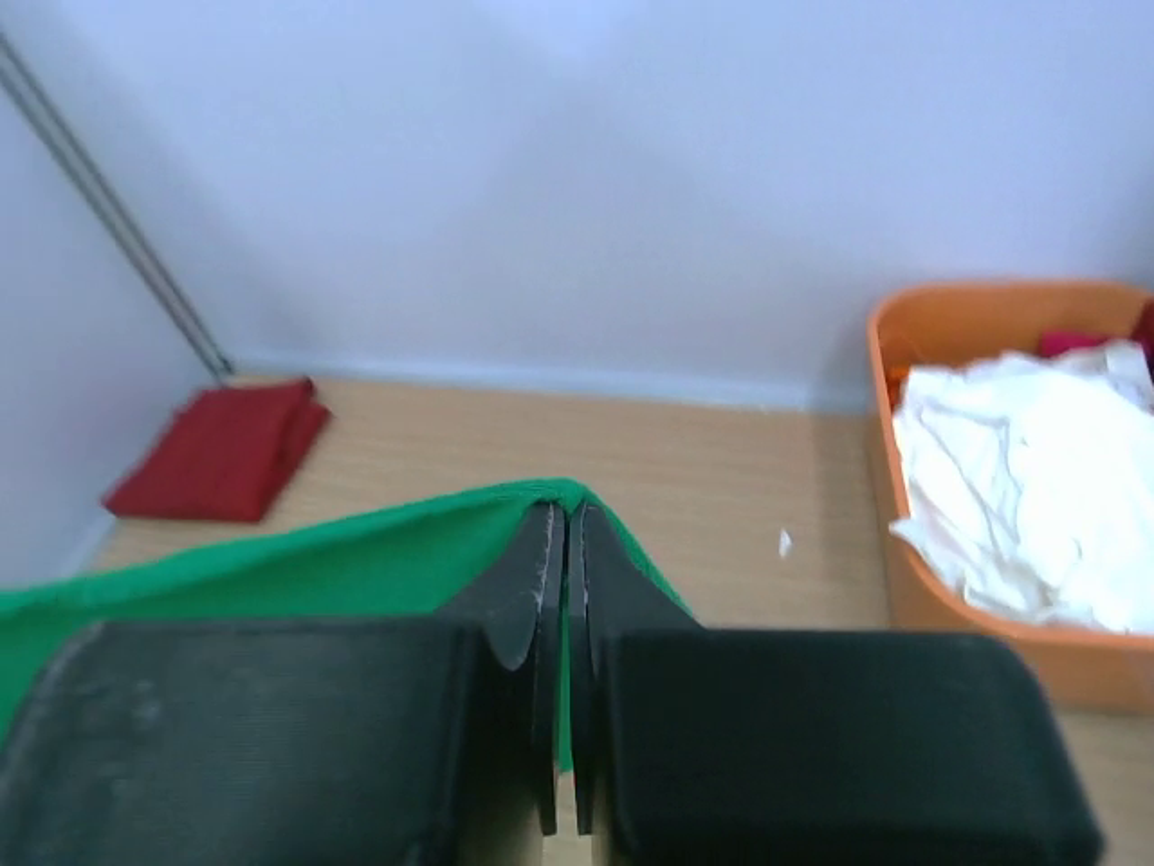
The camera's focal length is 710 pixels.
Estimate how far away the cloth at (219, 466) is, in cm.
88.8
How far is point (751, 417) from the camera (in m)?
0.845
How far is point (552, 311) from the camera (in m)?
0.867
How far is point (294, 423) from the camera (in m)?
0.922
